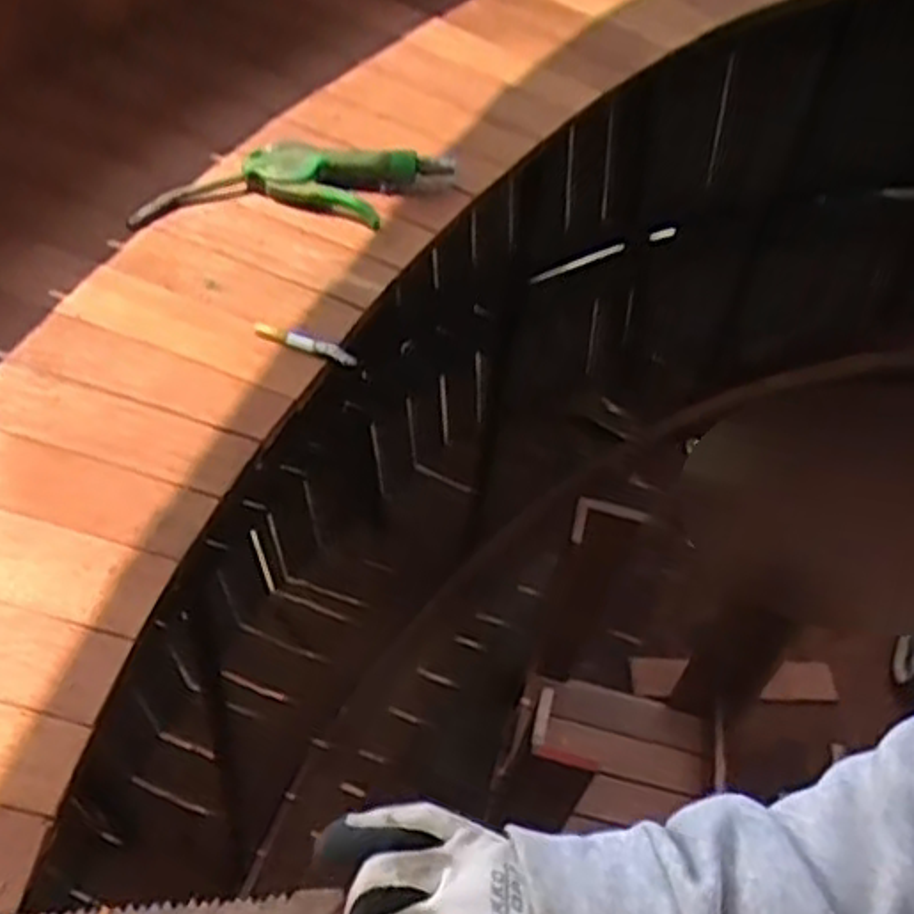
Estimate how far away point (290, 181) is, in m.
0.772
